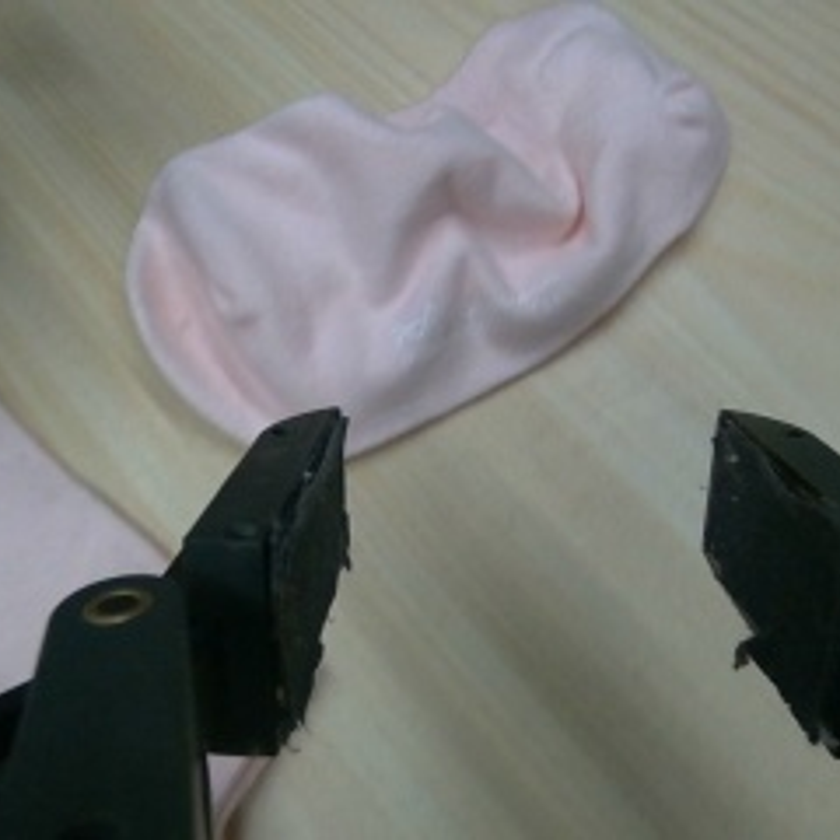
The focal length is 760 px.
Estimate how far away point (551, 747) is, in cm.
14.7
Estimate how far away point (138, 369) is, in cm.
17.9
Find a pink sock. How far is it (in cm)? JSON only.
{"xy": [383, 257], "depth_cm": 16.4}
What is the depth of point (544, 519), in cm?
16.3
